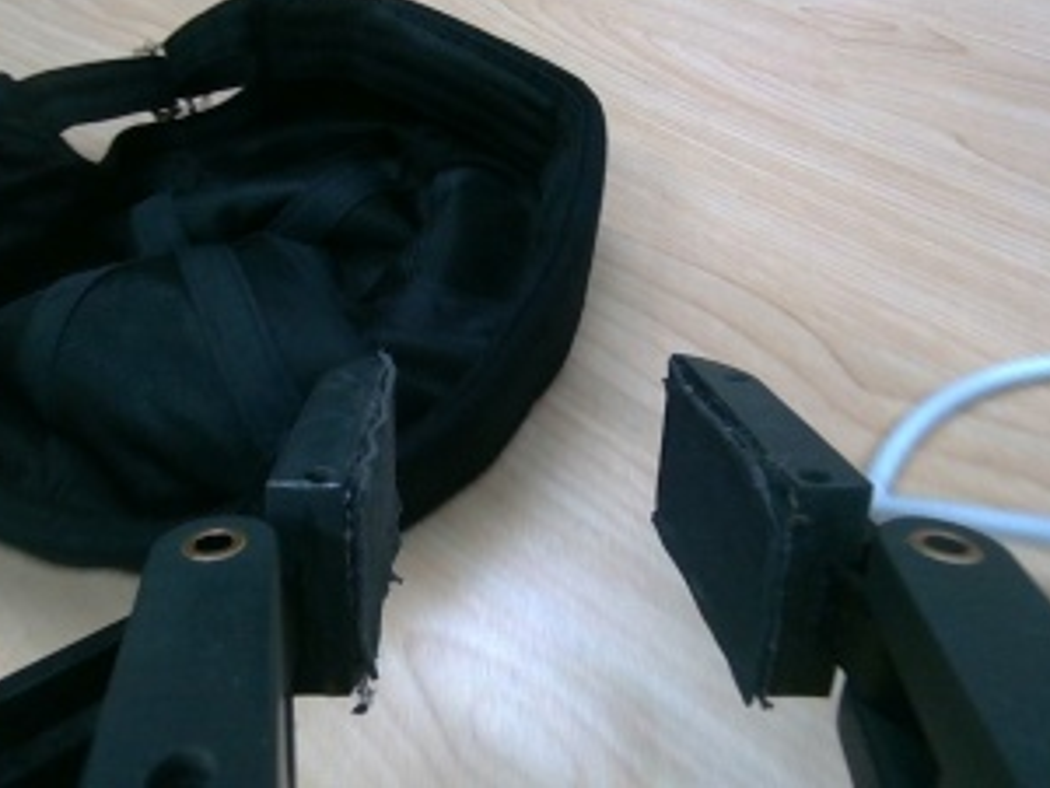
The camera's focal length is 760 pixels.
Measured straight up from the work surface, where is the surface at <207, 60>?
41 mm
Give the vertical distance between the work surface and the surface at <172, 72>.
37 mm
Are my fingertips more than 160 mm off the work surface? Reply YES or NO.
NO
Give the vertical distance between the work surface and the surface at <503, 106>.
34 mm
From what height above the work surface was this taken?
163 mm
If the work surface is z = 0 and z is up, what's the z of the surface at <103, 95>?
40 mm
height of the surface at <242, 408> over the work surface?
27 mm
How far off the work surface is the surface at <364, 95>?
30 mm
